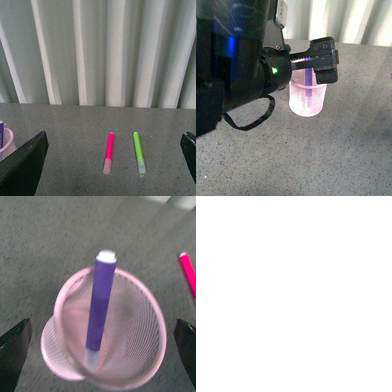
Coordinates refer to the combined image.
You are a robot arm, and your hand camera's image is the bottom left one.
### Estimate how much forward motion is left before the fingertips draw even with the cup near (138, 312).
I'd say 4.6 cm.

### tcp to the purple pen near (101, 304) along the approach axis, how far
That'd be 3.3 cm.

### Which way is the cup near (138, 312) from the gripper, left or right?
Right.

